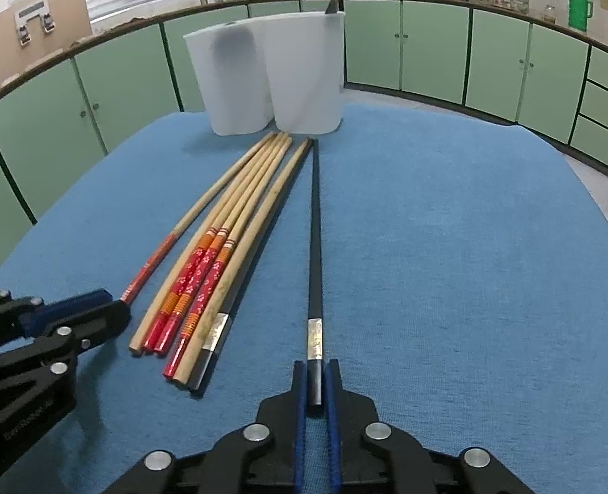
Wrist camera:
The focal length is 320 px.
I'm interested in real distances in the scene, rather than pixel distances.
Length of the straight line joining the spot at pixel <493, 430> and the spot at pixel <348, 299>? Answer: Around 3.4 inches.
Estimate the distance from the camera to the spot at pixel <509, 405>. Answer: Around 3.8 inches.
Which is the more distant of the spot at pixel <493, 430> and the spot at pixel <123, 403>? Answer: The spot at pixel <123, 403>.
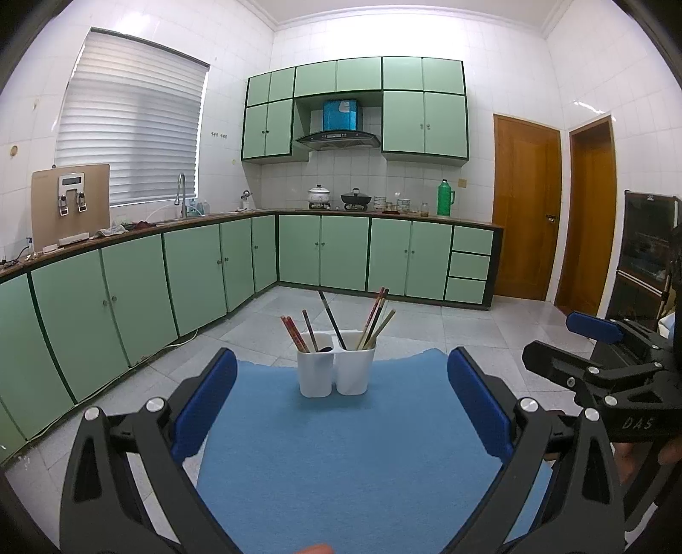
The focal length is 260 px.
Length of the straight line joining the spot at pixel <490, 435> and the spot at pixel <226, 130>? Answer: Around 115.7 inches.
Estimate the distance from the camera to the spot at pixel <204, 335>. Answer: Around 63.1 inches.
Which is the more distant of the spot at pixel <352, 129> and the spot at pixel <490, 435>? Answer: The spot at pixel <352, 129>.
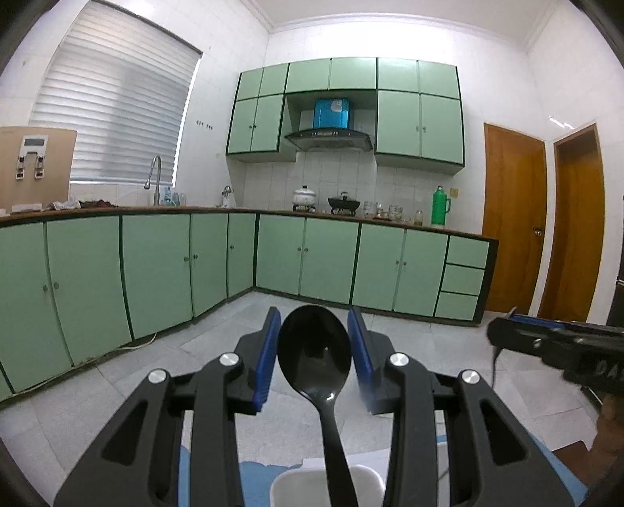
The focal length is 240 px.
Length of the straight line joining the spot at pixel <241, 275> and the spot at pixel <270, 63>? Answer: Around 109.1 inches.
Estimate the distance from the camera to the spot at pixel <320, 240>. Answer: Around 80.0 inches.
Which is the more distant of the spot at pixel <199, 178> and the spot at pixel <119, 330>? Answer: The spot at pixel <199, 178>.
